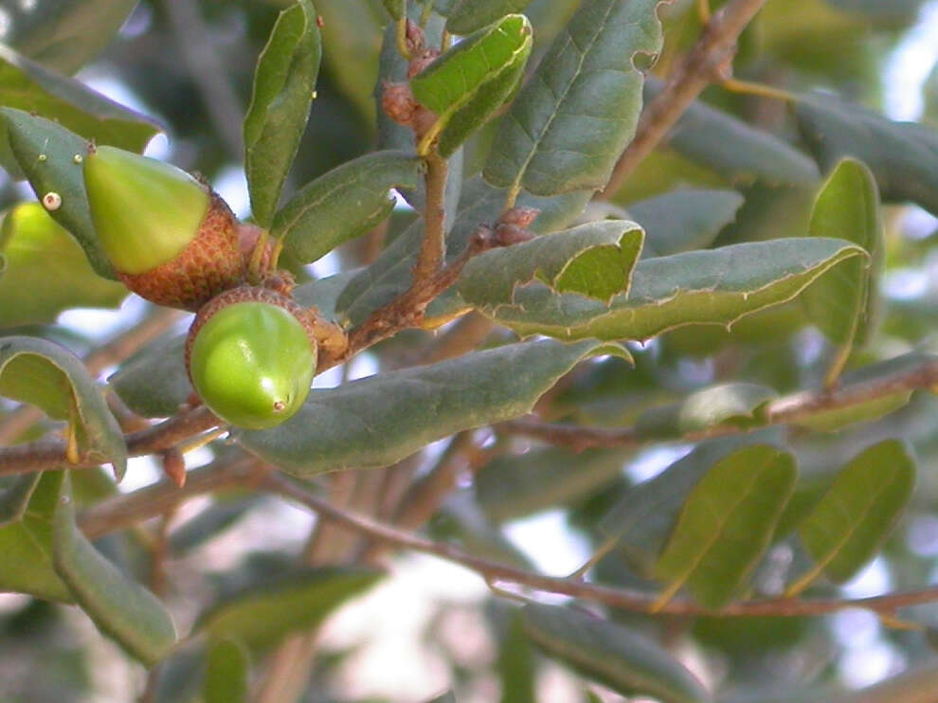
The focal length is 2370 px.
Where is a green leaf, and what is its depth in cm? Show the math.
Position in the image: (678, 292)
Opposite edges: (488, 315), (862, 250)
Size in pixels = √((862 - 488)² + (315 - 250)²) = 380 px
True size ≈ 4.1 cm
Depth = focal length × true size / size in pixels = 2370 × 4.1 / 380 = 25.6 cm
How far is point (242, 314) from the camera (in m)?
0.25
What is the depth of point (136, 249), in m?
0.26
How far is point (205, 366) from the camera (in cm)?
24.7
